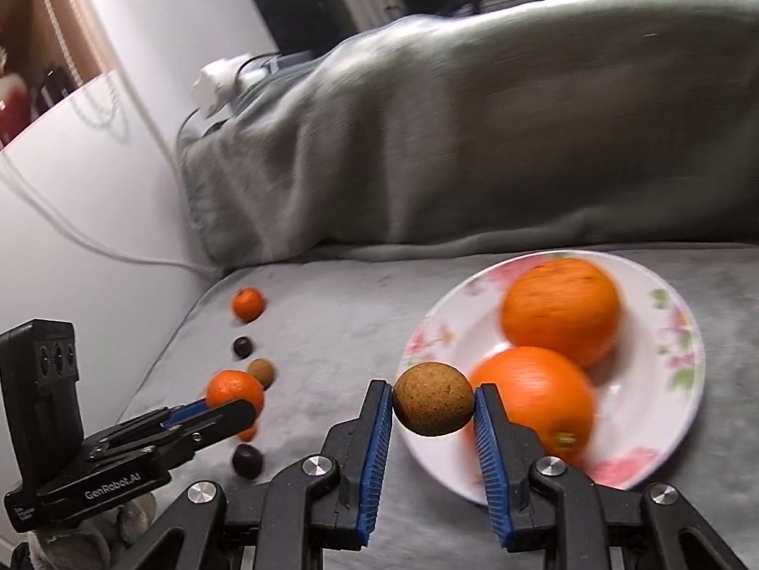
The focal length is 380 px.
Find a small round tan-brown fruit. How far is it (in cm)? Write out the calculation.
Pixel: (432, 408)
Endpoints: (433, 361), (433, 436)
Apparent span = 436 - 361 = 75 px
Physical span ≈ 2.4 cm
Depth = focal length × physical span / apparent span = 380 × 2.4 / 75 = 12.2 cm
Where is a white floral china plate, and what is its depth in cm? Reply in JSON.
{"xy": [683, 333], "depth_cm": 17.9}
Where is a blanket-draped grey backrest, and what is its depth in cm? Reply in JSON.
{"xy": [550, 123], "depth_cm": 24.1}
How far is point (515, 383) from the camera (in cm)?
15.8
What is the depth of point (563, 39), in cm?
19.7
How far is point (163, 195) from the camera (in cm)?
45.4
